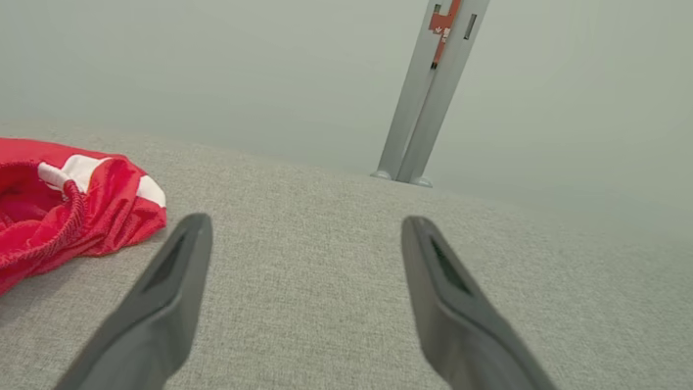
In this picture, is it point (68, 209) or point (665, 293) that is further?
point (665, 293)

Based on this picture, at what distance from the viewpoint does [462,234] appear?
39.7 centimetres

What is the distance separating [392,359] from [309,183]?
19.5 centimetres

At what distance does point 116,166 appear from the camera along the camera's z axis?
0.300m

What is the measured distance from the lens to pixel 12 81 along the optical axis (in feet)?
2.200

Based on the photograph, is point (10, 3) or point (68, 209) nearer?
point (68, 209)

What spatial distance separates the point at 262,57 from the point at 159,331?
0.655m

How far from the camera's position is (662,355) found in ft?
1.048

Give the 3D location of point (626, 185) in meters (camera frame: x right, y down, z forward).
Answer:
(0.452, -0.015, 0.824)

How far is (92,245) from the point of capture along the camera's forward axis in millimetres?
264

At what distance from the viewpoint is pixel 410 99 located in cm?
73.5

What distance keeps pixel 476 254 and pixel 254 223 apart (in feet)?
0.549

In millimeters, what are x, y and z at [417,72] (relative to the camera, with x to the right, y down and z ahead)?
(101, -179, 715)

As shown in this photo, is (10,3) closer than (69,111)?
Yes

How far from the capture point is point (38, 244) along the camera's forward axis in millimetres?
232

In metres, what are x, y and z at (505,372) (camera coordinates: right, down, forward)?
(0.022, 0.025, 0.070)

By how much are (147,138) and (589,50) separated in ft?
2.032

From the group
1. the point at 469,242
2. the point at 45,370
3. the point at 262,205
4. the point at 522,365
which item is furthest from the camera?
the point at 469,242

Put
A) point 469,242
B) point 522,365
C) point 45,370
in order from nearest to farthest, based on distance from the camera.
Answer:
1. point 522,365
2. point 45,370
3. point 469,242

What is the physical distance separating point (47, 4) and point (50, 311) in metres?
0.582

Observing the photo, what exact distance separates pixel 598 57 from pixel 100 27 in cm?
71.1

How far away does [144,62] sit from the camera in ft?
2.207

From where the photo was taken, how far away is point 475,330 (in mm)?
76
